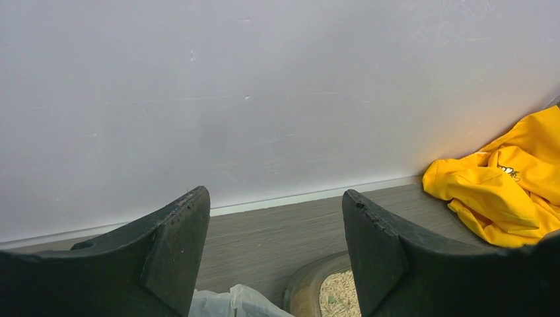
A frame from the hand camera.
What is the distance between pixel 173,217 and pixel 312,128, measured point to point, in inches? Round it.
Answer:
15 inches.
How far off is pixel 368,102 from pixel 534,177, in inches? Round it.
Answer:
18 inches.
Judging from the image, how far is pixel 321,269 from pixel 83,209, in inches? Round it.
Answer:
15 inches.
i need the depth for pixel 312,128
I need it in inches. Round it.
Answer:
18 inches.
